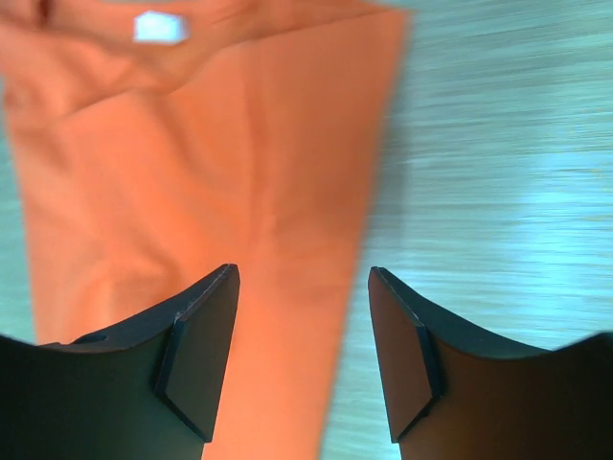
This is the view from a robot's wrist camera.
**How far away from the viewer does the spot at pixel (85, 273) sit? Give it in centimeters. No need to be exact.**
27 centimeters

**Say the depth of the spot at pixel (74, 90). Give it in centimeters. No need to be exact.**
23 centimeters

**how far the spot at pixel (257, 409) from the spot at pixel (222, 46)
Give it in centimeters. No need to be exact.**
23 centimeters

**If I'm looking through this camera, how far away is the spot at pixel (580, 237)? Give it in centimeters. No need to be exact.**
17 centimeters

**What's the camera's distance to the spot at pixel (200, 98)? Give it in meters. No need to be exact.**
0.21 meters

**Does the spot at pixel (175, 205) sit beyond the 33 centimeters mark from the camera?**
no

